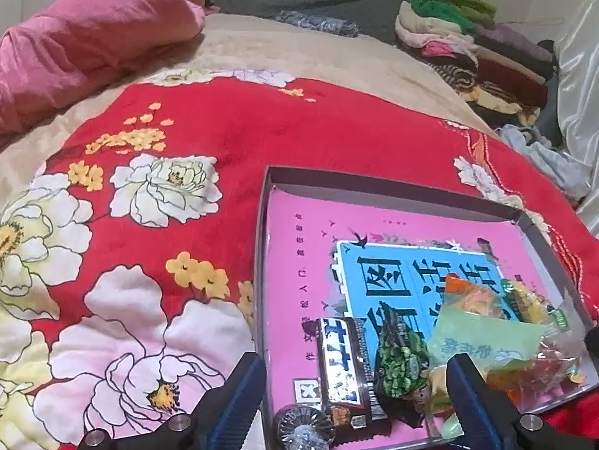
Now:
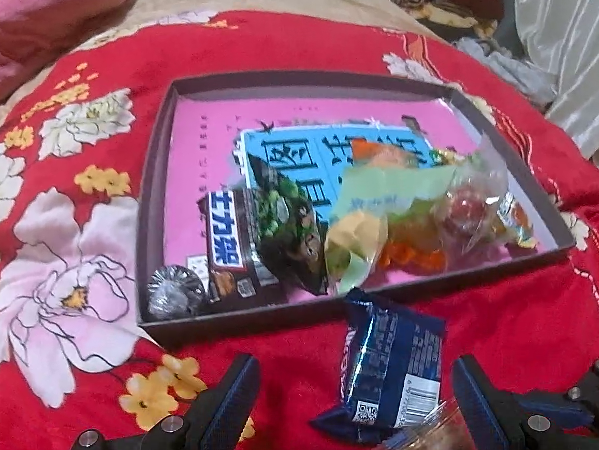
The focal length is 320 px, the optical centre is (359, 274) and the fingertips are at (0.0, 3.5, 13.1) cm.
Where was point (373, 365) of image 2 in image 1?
out of view
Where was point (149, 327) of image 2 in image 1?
out of view
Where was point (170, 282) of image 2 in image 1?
[307, 427]
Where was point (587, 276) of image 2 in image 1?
out of view
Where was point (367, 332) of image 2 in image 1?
out of view
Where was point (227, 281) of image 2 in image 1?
[342, 415]
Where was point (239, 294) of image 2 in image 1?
[351, 426]
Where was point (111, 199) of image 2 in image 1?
[209, 300]
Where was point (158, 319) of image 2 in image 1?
out of view
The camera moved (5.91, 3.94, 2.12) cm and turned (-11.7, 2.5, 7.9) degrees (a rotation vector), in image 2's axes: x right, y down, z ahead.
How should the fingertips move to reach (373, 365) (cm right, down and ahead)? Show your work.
In image 1: out of view, so can't triangulate
Depth by eye ≈ 13.4 cm
Right of the camera = (x − centre x) × depth ÷ focal length = (373 − 359) × 13.4 ÷ 320 = 0.6 cm
Down from the camera = (y − centre y) × depth ÷ focal length = (365 − 274) × 13.4 ÷ 320 = 3.8 cm
From the fingertips = (right, down, depth) − fingertips = (0.6, 3.8, 13.4) − (0.0, 3.5, 13.1) = (0.6, 0.3, 0.3) cm
Would the fingertips close on that exact spot? yes
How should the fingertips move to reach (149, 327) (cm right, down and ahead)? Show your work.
In image 1: out of view, so can't triangulate
Depth by eye ≈ 11.4 cm
Right of the camera ≈ -8.9 cm
Down from the camera ≈ 2.3 cm
From the fingertips = (right, down, depth) − fingertips = (-8.9, 2.3, 11.4) − (0.0, 3.5, 13.1) = (-8.9, -1.2, -1.7) cm
Would the fingertips close on that exact spot? no
